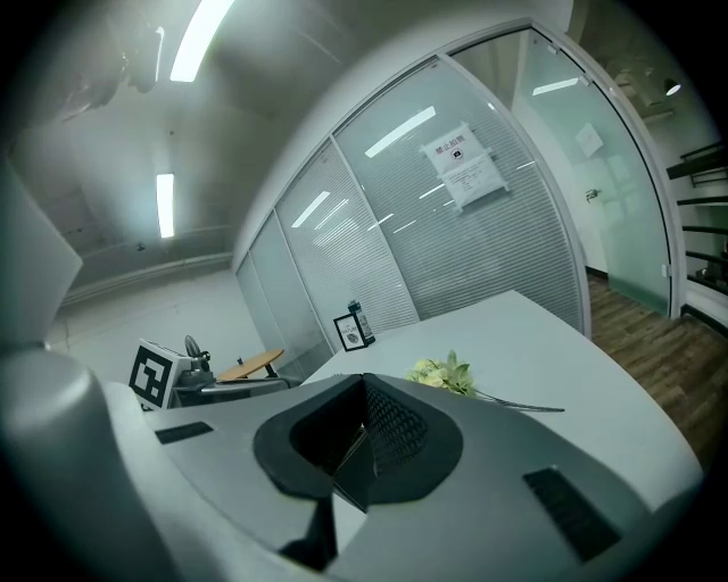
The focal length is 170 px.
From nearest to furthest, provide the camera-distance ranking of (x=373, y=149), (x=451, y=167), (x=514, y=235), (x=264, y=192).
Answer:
1. (x=514, y=235)
2. (x=451, y=167)
3. (x=373, y=149)
4. (x=264, y=192)

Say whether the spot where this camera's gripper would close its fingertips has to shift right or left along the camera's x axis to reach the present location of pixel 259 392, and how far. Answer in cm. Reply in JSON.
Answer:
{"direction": "left", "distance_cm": 11.2}

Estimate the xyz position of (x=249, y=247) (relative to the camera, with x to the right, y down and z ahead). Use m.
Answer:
(-1.873, -0.704, 2.490)

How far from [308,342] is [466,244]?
2.036m

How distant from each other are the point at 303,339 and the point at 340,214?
1.652 metres

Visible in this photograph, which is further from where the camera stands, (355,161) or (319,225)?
(319,225)

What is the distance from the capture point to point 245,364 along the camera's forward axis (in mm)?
1896

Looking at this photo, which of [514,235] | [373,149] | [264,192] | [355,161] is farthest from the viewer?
[264,192]

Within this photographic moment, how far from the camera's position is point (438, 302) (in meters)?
1.117

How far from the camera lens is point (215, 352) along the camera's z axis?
256.9 centimetres

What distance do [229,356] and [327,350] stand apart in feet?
7.775

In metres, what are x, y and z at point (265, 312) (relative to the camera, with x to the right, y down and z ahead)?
(-1.663, 0.379, 2.683)

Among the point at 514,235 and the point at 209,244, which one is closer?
the point at 514,235

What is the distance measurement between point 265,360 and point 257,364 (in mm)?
104

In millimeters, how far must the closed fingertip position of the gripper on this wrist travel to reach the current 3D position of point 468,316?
740

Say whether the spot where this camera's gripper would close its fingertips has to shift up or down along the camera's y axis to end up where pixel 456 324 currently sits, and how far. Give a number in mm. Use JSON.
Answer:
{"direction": "down", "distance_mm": 94}

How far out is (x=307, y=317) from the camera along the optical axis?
78.31 inches

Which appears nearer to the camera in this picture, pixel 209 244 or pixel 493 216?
pixel 493 216

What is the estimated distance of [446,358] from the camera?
476 millimetres

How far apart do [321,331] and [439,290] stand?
4.482ft

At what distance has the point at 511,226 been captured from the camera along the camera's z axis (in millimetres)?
762

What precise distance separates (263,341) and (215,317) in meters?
1.085

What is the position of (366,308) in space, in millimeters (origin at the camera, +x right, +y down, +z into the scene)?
(30, 161, 1457)

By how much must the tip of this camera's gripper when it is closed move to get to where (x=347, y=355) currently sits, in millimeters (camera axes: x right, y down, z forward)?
(-79, 303, 791)

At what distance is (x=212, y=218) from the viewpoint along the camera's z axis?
2.539 metres

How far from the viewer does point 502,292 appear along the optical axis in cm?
87.7

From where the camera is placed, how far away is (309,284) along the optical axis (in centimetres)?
181.4
